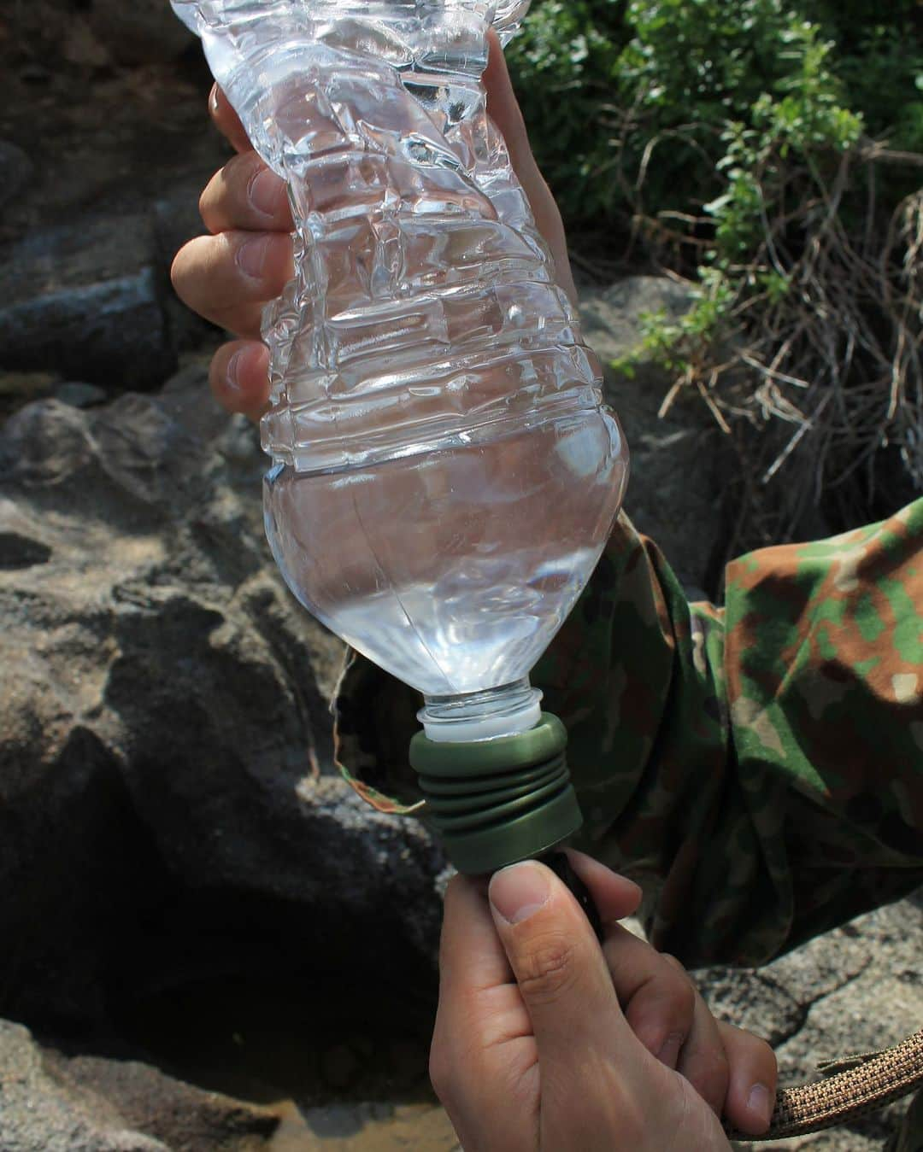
Operator: Depth to the bottle neck, please. Use cm. Leave out the unit.
Robot: 43
Operator: Depth to the ribbed green connector, please. Use cm. Leave out the unit.
Robot: 42
Operator: Depth to the point at 756,773, please. Use cm. Leave out the unit.
Robot: 57
Operator: Depth to the point at 692,689, please. Use cm. Leave out the unit.
Robot: 58
